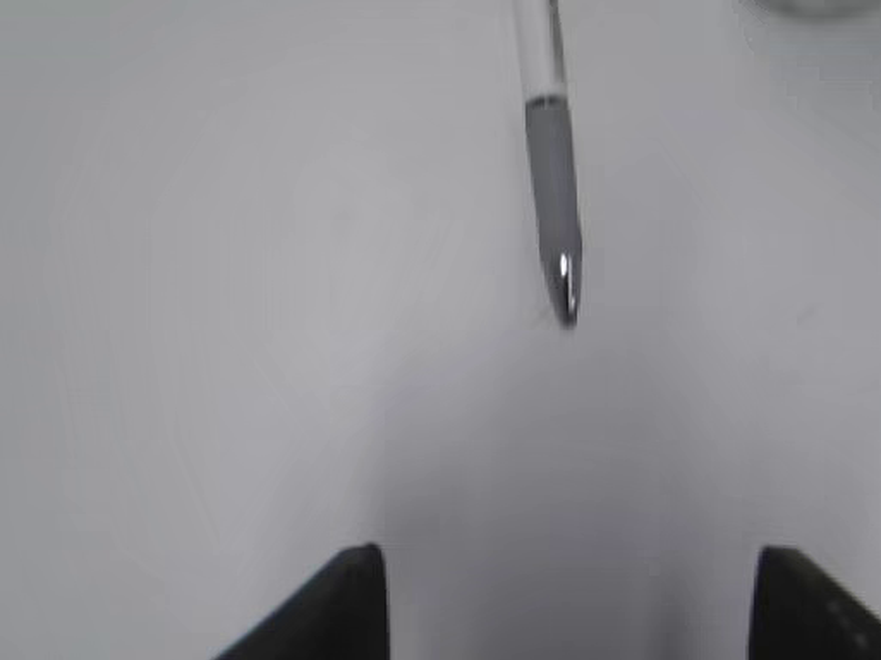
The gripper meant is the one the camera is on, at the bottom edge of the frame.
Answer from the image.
Prompt: From where this photo was taken, how far away is the pen in inches?
Response: Around 8.3 in.

Prompt: In tool terms, how much left/right and up/down until the tool tip points at the pen in inches?
Response: 0.1 in left and 2.1 in up, then it's aligned.

